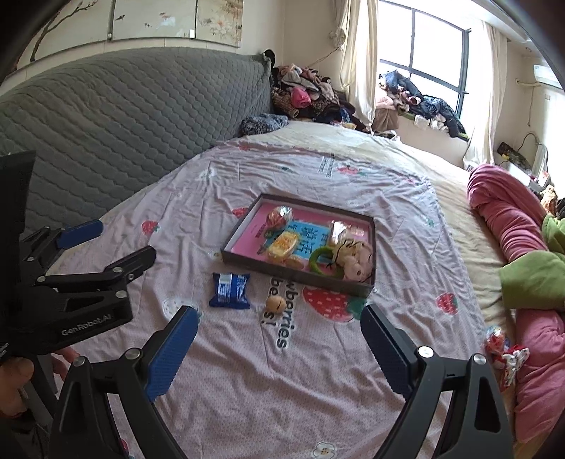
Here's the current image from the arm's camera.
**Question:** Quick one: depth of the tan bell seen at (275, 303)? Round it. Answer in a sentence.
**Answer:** It's 34 cm away.

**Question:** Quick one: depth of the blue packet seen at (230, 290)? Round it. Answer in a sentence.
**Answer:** It's 37 cm away.

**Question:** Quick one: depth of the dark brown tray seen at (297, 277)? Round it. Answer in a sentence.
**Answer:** It's 40 cm away.

